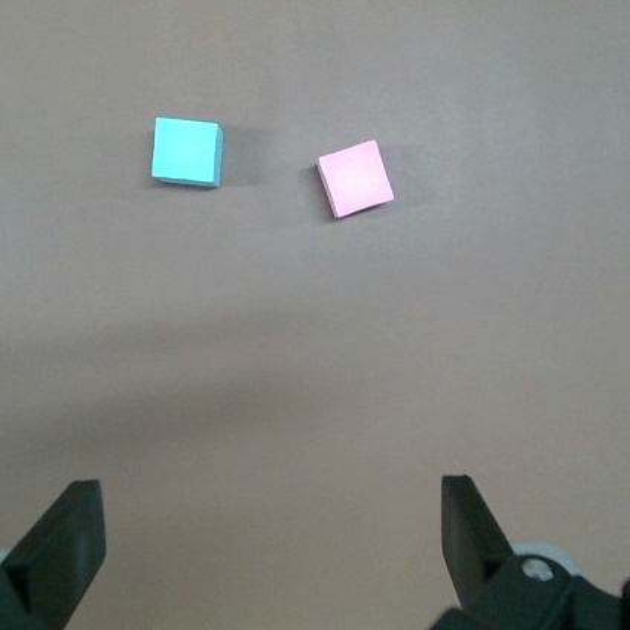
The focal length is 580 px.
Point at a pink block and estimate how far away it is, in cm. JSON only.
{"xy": [354, 173], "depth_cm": 57.1}
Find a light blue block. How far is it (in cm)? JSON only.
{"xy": [187, 146], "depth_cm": 56.9}
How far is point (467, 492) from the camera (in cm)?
13.6
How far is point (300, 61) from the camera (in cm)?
62.3
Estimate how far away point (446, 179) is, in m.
0.633
